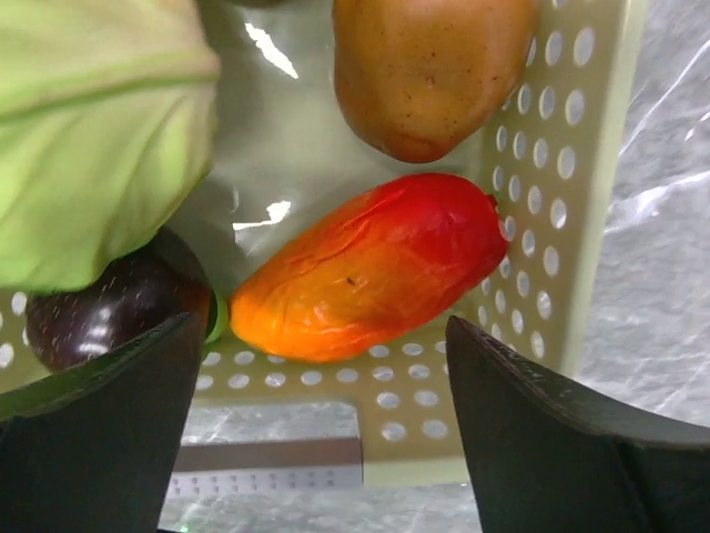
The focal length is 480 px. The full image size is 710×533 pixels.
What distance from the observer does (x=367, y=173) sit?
0.200m

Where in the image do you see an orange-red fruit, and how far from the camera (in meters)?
(373, 268), 0.165 meters

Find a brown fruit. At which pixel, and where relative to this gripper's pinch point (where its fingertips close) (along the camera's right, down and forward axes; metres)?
(429, 67), offset (0.031, -0.073, -0.016)

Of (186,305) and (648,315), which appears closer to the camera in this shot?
(186,305)

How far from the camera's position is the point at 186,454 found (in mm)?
163

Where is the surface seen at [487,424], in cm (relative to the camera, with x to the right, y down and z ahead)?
(2.9, 3.5, 10.6)

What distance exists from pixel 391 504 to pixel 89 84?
0.270m

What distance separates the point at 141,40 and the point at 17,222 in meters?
0.046

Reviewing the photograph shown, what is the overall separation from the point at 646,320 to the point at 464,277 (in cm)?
13.2

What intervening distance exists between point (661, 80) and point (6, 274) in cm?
23.5

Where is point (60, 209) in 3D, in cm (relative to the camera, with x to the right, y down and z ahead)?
(-6.0, -1.2, 9.6)

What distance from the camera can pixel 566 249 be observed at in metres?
0.140

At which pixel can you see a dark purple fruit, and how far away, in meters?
[112,312], 0.154 meters

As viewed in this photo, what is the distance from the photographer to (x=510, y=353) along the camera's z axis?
11.0 centimetres

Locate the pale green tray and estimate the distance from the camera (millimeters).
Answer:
(561, 200), 140 millimeters

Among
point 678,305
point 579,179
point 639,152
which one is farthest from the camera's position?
point 678,305

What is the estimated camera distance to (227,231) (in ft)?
0.676

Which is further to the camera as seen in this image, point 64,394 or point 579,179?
point 579,179

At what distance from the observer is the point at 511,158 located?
171 mm

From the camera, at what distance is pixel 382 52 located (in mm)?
135

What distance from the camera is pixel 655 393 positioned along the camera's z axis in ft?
0.856
